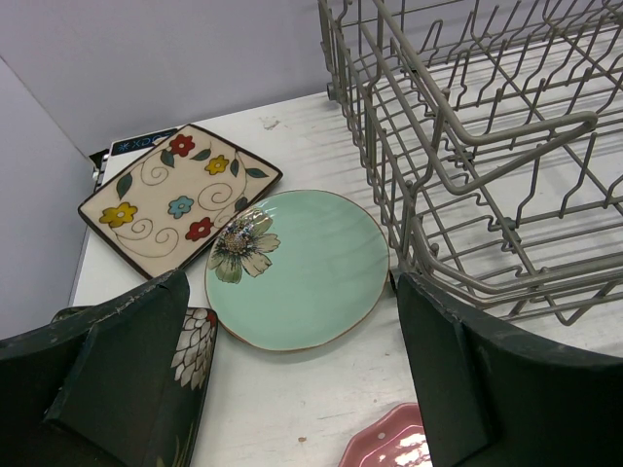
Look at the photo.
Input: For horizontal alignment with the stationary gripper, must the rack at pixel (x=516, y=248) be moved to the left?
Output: Yes
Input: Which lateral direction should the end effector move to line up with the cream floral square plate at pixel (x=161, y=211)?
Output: left
